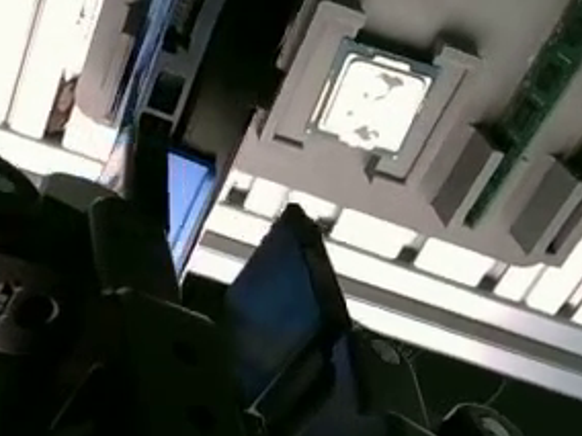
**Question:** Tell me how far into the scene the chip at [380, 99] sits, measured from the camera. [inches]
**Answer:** 12.1 in

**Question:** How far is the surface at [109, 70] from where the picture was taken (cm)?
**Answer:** 30.0 cm

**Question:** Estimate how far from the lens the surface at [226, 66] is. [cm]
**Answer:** 15.5 cm

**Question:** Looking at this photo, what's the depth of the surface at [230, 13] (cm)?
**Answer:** 15.1 cm

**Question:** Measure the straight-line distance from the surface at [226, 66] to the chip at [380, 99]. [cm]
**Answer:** 15.8 cm

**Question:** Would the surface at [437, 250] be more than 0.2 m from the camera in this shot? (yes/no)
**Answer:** yes

